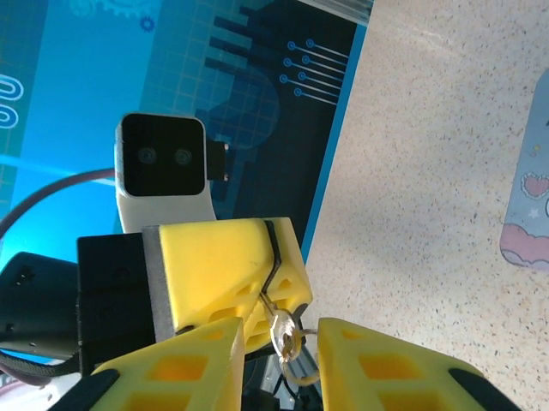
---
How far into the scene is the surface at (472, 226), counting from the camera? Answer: 32.8 cm
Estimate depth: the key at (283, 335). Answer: 12.2 cm
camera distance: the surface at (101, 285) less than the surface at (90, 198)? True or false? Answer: true
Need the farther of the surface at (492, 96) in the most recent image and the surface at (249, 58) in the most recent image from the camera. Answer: the surface at (249, 58) in the most recent image
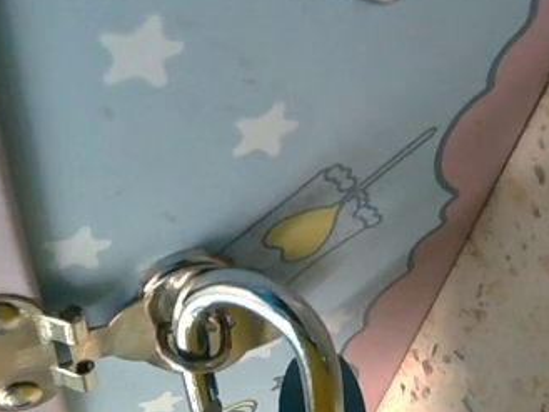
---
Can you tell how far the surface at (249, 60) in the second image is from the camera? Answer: 6.5 cm
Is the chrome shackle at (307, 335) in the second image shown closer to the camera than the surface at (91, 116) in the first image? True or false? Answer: true
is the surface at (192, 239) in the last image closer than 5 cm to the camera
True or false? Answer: false
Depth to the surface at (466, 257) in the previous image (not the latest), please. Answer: 32.8 cm
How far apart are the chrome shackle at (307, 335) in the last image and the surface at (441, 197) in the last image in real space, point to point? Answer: 2.8 cm
